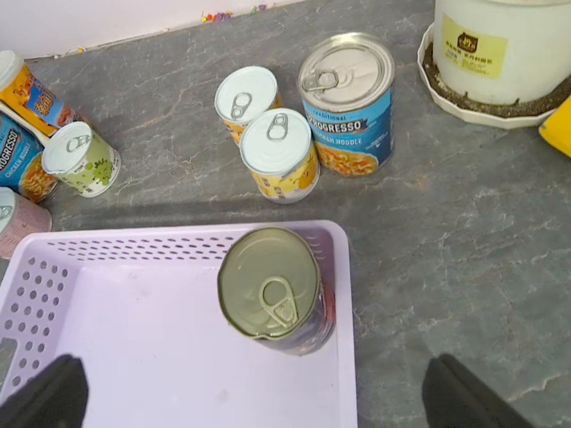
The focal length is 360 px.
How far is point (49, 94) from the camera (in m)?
0.480
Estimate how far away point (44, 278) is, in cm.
38.1
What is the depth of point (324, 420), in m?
0.292
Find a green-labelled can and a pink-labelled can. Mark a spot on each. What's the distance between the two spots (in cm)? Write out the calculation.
Green-labelled can: at (82, 160), depth: about 44.4 cm
Pink-labelled can: at (7, 221), depth: about 42.9 cm
Gap across the image: about 10.8 cm
Depth gap = 44.4 - 42.9 = 1.5 cm
Distance = sqrt(gap across the image^2 + depth gap^2) = sqrt(10.8^2 + 1.5^2) = 10.9 cm
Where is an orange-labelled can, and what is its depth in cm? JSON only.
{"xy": [23, 91], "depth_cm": 44.7}
